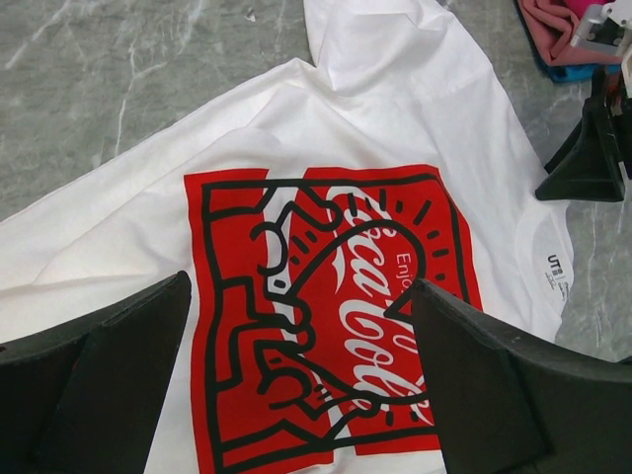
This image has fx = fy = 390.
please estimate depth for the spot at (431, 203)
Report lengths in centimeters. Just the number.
35.8

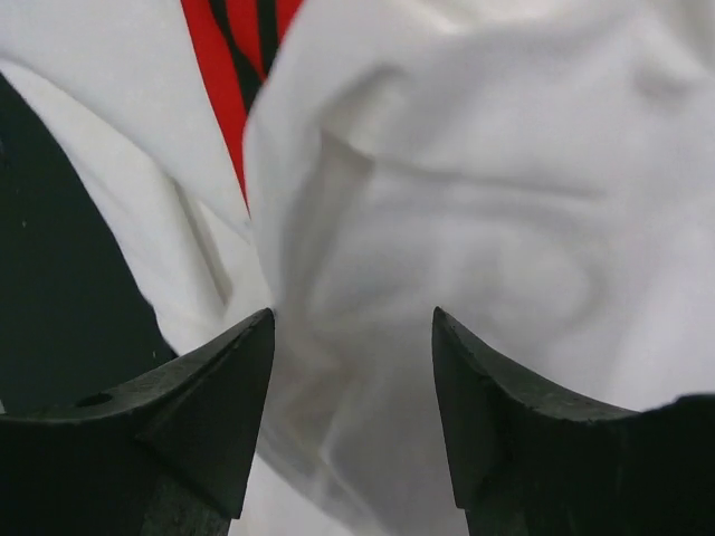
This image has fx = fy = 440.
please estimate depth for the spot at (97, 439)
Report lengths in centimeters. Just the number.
5.4

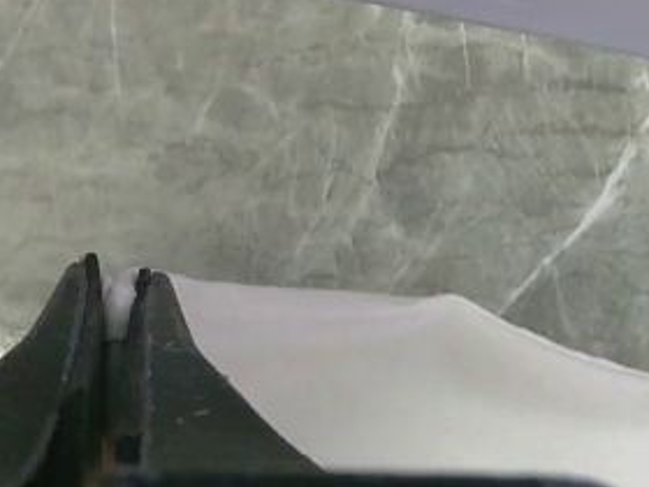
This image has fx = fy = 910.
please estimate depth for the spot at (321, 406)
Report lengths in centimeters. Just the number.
23.8

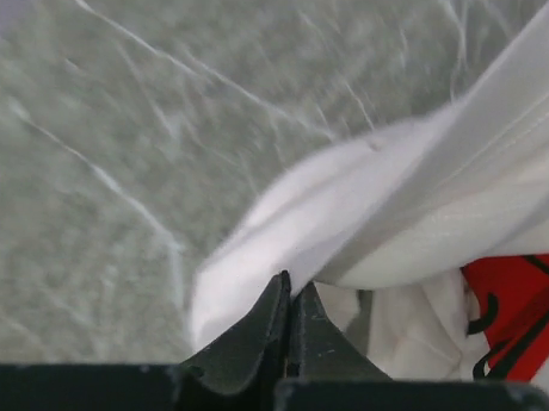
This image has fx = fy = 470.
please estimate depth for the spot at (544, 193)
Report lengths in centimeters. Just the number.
15.8

